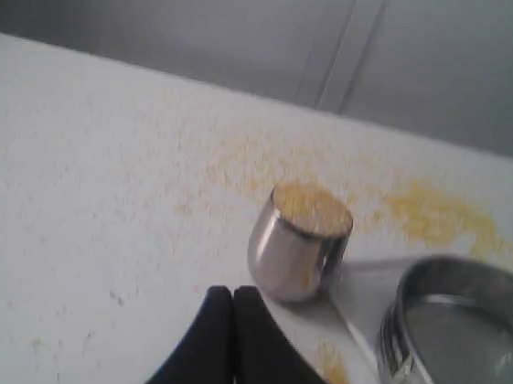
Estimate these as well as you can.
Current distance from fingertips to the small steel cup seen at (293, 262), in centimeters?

Approximately 21.7 centimeters.

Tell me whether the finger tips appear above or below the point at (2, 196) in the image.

Below.

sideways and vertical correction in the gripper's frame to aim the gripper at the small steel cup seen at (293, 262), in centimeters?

Right by 4.7 centimeters; down by 8.8 centimeters.

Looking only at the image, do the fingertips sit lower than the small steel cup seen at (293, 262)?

Yes.

